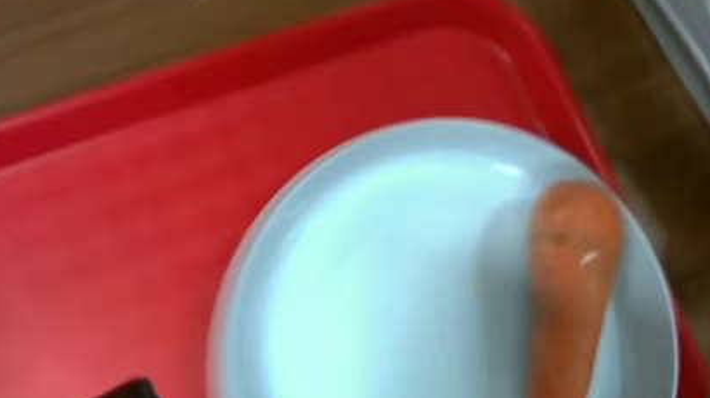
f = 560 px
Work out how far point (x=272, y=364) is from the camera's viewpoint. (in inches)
9.2 inches
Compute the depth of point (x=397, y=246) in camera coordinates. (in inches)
9.7 inches
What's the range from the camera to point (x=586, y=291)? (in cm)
20.7 centimeters
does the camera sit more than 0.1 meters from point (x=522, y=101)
Yep
